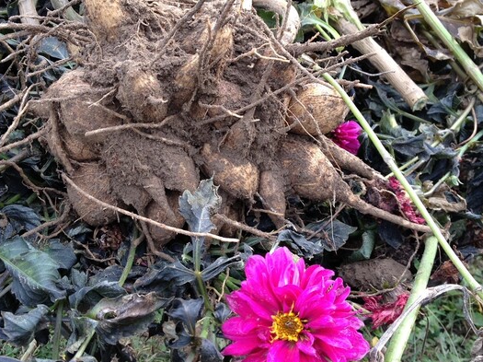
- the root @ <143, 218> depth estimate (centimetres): 59
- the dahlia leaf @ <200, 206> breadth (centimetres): 3
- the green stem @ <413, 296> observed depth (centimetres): 62
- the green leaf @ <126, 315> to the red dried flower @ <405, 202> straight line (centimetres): 29
